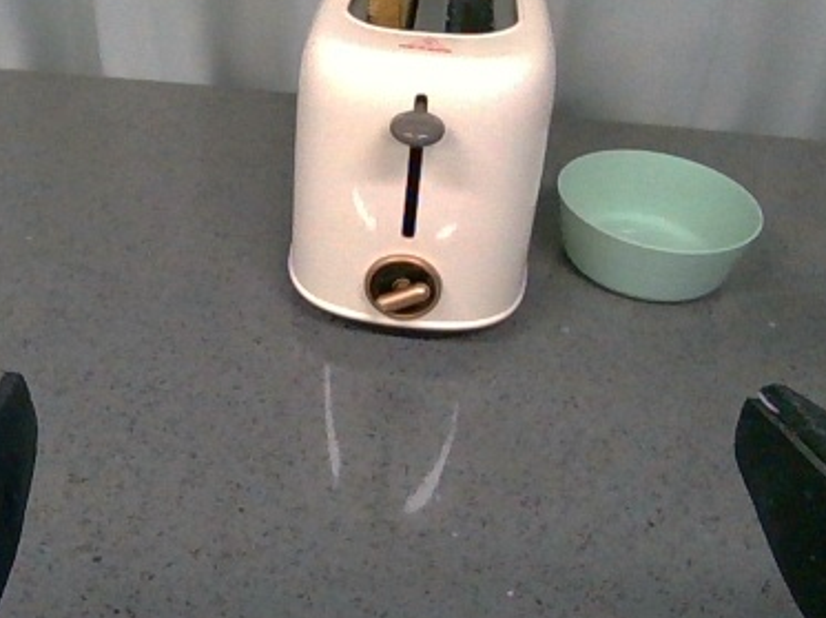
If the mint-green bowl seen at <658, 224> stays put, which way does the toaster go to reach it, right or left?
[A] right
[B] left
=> [A]
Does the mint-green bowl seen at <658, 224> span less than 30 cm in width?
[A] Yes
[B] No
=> [A]
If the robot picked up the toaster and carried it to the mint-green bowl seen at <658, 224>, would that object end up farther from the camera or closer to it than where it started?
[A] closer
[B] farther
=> [B]
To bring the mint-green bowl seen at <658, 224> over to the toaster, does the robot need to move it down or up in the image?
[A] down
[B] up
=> [B]
